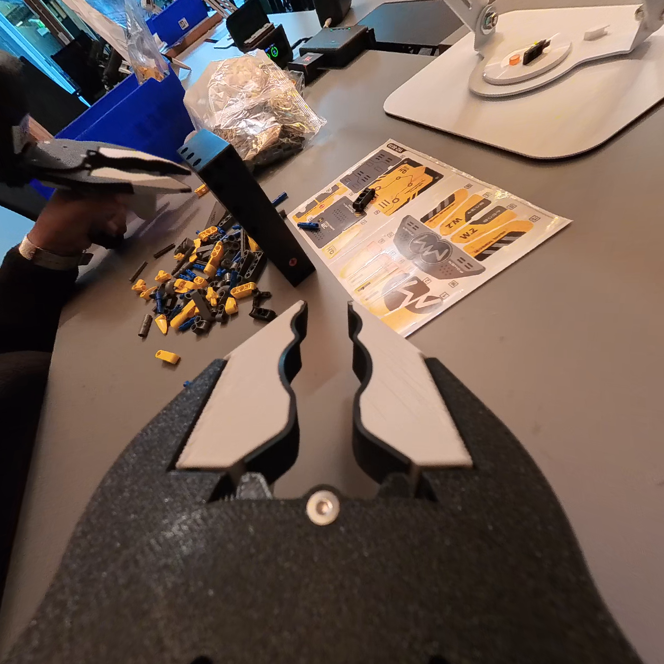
Q: Length of the straight line joining point (646, 312) and point (253, 139) in centimeters?
A: 38.7
Q: Can you tell how far point (462, 303) is from the camera in centimeters?
A: 16.8
Q: Which is closer to where the photo was taken from, point (7, 9) or point (97, 91)?
A: point (97, 91)
Q: Need the closer of point (646, 312) and point (253, 139) to the camera.
A: point (646, 312)
Q: Any idea how far point (330, 214) is from point (97, 91) in centimeters?
A: 405.0
Q: Give me the range from the camera to point (330, 214). Use centimeters.
A: 25.9
